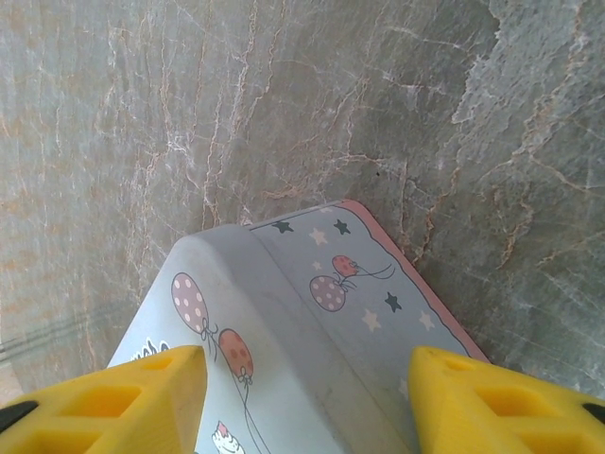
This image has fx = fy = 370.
When the point at <20, 128> and the point at <485, 218> are compared by camera distance, the farther is the point at <20, 128>.
In this image, the depth of the point at <209, 377> is roughly 99 millimeters.
The point at <349, 92> is at a depth of 140 millimeters.
Relative to the camera, the point at <313, 324> sits at a depth of 92 millimeters.
From the lens, the point at <26, 335> is about 577 millimeters away.
